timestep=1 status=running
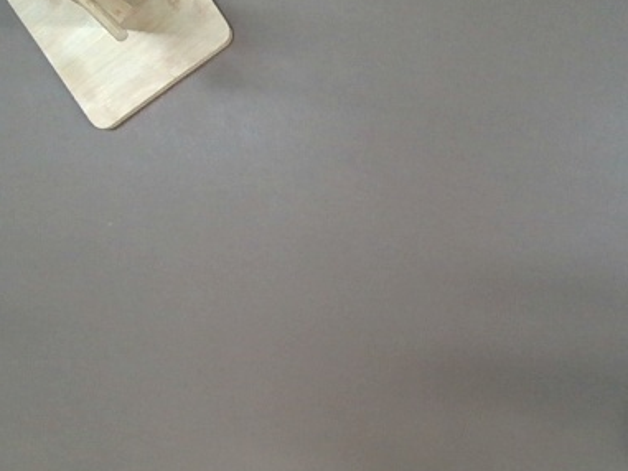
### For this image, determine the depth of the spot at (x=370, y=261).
About 25 in

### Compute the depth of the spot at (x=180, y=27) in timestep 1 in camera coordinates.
About 24 in

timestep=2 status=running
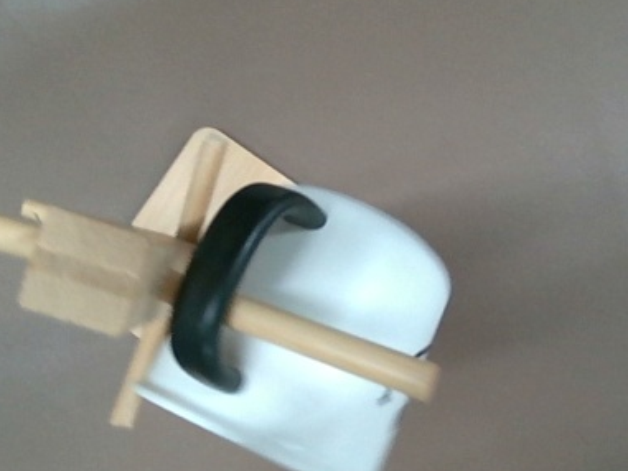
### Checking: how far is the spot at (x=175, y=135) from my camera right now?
About 20 in

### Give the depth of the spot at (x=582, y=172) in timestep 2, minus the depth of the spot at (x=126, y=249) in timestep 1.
-6 in

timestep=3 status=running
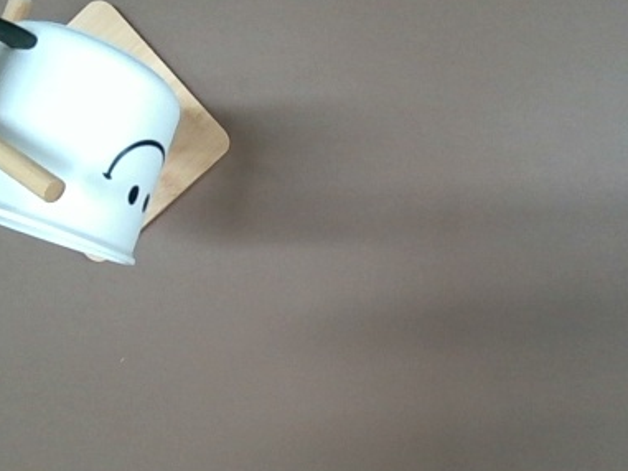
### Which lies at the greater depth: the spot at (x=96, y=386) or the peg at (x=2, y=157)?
The spot at (x=96, y=386)

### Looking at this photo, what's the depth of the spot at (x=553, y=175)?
About 23 in

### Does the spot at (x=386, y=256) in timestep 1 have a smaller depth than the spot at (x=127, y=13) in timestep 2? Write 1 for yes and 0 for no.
0

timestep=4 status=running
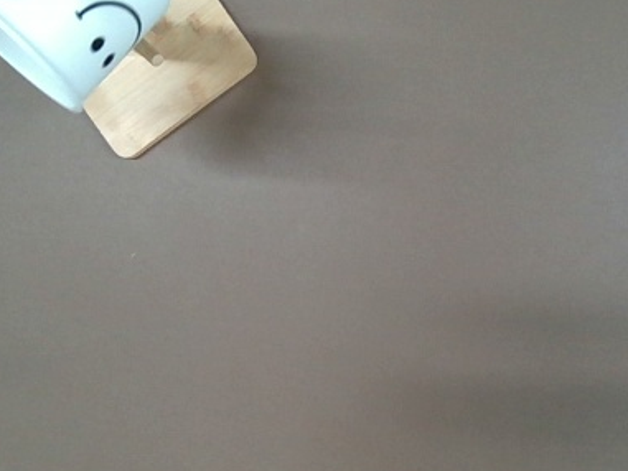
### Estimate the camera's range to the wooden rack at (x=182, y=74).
About 24 in

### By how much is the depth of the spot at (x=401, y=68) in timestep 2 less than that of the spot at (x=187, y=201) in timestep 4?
5 in

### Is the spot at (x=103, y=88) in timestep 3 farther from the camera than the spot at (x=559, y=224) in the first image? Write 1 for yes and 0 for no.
0

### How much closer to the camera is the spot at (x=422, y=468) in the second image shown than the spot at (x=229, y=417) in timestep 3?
4 in

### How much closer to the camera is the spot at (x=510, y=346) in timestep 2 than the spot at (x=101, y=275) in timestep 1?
6 in

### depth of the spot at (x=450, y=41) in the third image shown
About 22 in

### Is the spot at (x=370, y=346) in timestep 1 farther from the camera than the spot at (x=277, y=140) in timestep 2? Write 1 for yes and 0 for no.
1

